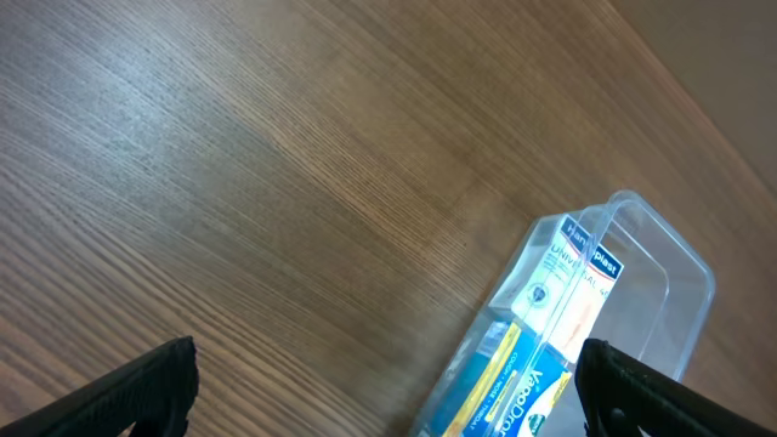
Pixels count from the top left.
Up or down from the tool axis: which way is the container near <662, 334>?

Go down.

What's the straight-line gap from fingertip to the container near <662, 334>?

Around 0.348 metres, I'd say.

